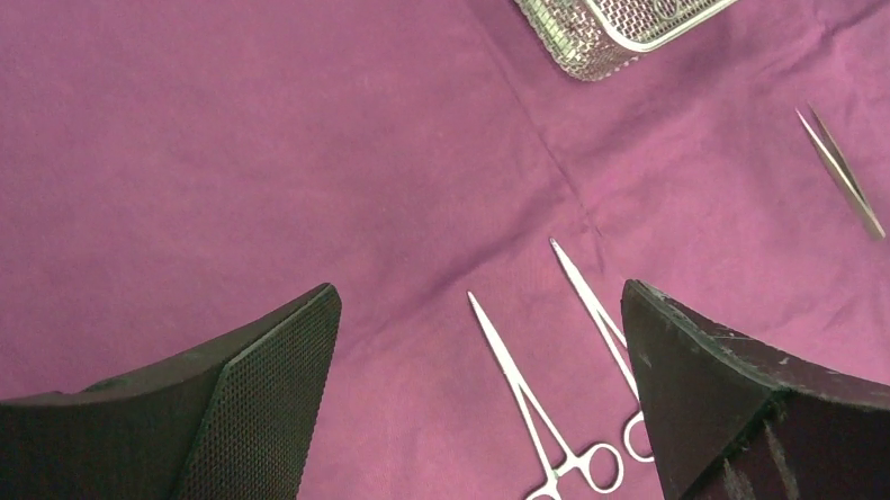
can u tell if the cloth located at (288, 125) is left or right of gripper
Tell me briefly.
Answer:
Confirmed: left.
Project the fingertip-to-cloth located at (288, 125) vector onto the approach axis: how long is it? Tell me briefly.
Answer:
Around 0.153 meters to go.
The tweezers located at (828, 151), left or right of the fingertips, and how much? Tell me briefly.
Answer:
0.300 meters right.
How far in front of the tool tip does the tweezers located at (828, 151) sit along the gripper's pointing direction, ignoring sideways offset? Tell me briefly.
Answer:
Close to 0.239 meters.
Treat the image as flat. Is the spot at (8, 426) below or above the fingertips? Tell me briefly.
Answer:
The spot at (8, 426) appears below the fingertips in the image.
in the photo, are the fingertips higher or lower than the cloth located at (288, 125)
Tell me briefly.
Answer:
The fingertips are lower in the photo.
